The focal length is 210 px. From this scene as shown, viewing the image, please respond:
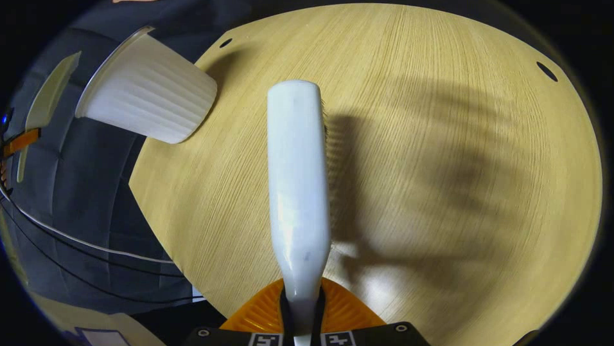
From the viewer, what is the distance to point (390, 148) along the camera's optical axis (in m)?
0.18

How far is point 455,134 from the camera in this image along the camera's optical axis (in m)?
0.15

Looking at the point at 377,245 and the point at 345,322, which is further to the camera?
the point at 377,245

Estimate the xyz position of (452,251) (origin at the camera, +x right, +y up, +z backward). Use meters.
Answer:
(0.125, -0.071, -0.129)

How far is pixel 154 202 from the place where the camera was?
1.042 feet

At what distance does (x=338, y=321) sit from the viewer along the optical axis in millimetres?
76

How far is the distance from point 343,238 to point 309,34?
0.34 metres

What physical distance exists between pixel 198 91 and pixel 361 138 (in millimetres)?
267

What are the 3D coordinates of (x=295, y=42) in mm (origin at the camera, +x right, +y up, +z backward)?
(-15, 247, -275)

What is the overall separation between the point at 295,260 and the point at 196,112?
307 mm

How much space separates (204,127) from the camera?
0.30 metres

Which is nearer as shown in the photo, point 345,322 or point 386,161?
point 345,322

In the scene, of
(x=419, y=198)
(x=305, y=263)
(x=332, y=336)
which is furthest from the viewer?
(x=419, y=198)

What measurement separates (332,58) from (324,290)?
0.28 meters

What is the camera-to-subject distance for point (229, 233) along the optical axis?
0.729 ft

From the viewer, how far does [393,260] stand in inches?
5.84

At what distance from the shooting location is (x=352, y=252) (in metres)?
0.16
